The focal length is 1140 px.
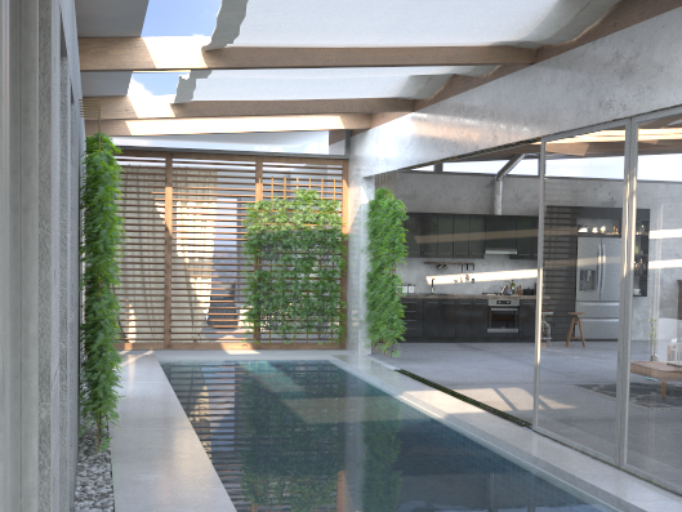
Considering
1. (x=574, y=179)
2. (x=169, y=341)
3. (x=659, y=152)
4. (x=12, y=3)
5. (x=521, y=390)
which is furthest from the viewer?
(x=169, y=341)

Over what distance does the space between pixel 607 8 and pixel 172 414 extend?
18.2ft

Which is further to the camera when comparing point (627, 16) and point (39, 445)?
point (627, 16)

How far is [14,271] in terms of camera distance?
286 centimetres

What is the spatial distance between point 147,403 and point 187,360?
16.6 feet

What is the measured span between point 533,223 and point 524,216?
225mm

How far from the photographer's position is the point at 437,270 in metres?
20.7

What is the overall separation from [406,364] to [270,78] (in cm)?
525

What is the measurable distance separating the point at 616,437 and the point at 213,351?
10050 millimetres

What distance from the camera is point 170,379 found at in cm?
1462

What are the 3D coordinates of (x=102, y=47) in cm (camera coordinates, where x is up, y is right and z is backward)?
(176, -201, -996)

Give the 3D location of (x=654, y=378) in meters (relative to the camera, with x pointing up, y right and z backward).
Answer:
(-0.90, 2.31, -8.26)

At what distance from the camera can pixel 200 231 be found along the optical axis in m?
18.2

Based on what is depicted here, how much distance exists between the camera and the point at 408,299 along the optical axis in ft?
65.6

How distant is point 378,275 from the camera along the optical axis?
17.1 meters

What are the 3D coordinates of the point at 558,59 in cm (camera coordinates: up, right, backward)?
(174, 193, -1016)

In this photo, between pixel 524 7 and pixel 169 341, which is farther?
pixel 169 341

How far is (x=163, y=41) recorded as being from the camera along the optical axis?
1007 cm

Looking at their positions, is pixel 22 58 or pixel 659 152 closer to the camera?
pixel 22 58

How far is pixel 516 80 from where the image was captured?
11.2m

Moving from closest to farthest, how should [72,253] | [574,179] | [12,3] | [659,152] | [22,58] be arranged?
[12,3] → [22,58] → [72,253] → [659,152] → [574,179]

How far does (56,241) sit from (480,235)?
678 inches

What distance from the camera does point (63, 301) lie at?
5.17m
